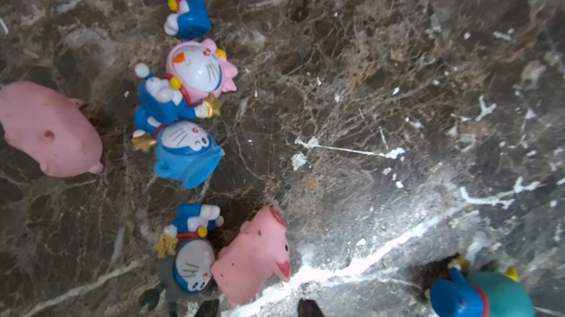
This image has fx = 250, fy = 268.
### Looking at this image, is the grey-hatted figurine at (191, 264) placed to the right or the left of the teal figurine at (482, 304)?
left

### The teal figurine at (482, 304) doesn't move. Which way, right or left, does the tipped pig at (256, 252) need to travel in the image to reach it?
right

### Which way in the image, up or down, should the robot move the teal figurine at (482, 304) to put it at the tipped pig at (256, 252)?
up

